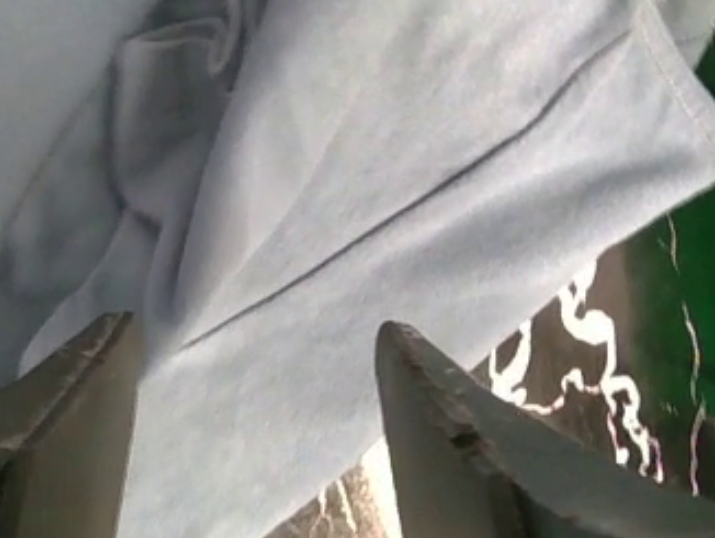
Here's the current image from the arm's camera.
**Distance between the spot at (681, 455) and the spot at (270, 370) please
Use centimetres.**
25.6 centimetres

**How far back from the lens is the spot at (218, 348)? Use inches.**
8.1 inches

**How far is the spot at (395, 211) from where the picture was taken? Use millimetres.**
233 millimetres

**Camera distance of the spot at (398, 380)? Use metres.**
0.133 metres

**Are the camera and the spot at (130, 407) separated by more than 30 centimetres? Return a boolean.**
false

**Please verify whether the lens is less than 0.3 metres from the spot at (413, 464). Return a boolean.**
true

